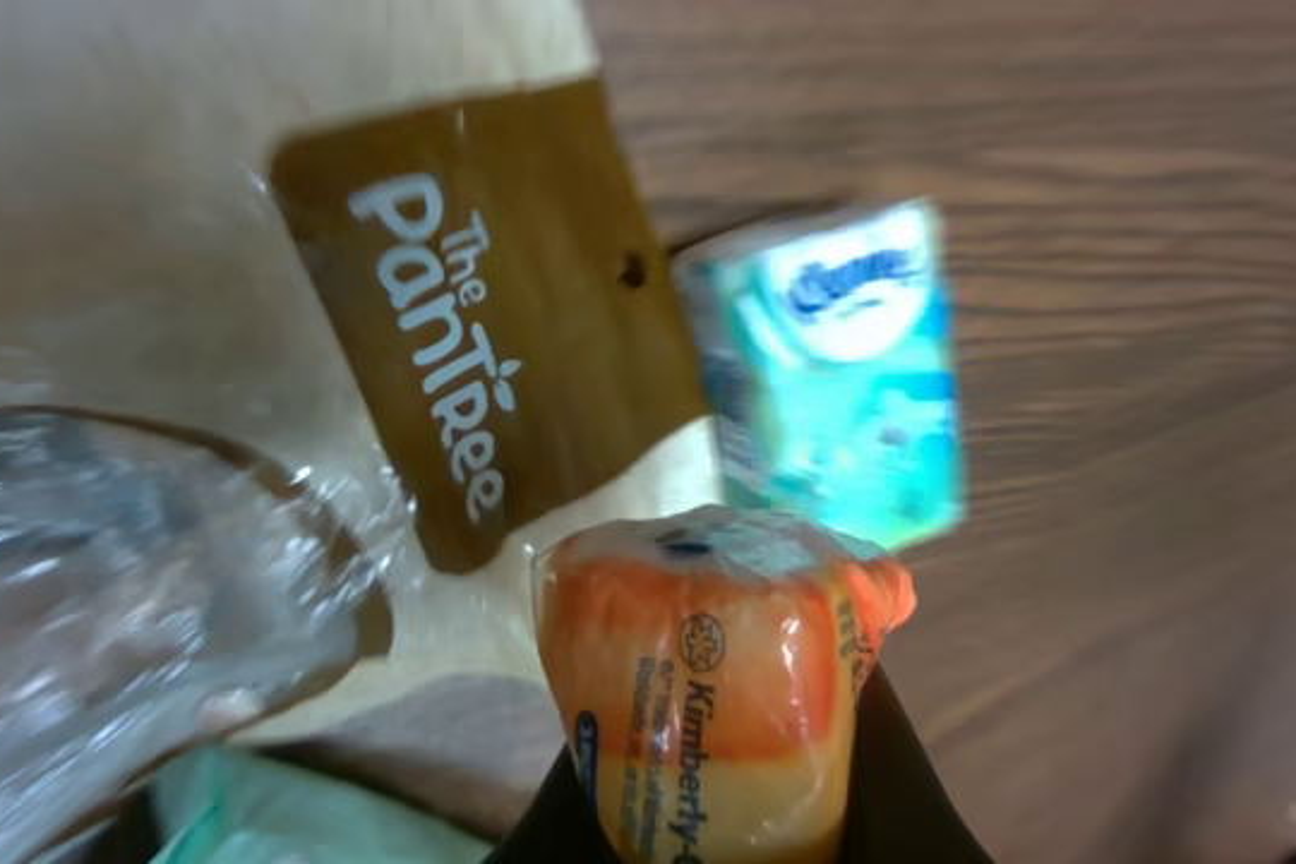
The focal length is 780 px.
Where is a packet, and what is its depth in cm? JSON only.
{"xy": [723, 610], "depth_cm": 6.4}
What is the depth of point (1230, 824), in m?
0.37
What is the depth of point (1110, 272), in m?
0.22
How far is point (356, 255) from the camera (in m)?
0.10
